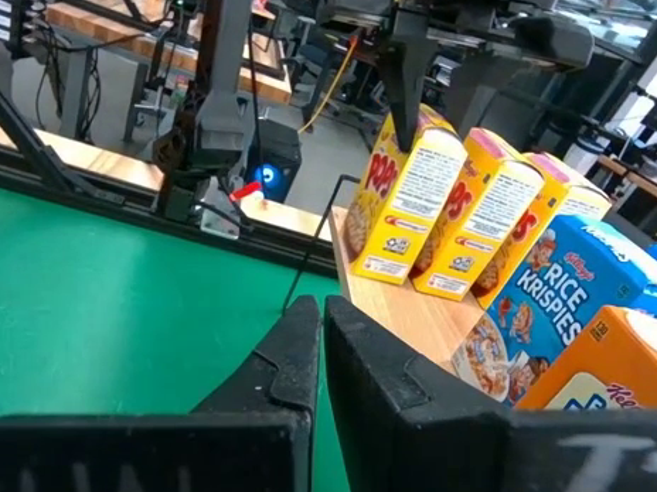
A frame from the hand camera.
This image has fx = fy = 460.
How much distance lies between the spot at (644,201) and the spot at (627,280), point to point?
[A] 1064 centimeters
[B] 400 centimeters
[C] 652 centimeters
[B] 400 centimeters
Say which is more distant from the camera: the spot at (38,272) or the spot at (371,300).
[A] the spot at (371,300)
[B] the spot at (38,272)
[B] the spot at (38,272)
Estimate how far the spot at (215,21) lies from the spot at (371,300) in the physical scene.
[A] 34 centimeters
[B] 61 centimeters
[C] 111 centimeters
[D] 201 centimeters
[A] 34 centimeters
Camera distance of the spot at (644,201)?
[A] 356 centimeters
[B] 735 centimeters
[A] 356 centimeters
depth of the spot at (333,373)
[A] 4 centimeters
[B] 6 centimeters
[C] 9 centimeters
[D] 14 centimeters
[C] 9 centimeters
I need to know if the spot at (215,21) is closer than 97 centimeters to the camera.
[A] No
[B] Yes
[B] Yes
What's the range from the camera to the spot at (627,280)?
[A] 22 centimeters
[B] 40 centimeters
[A] 22 centimeters
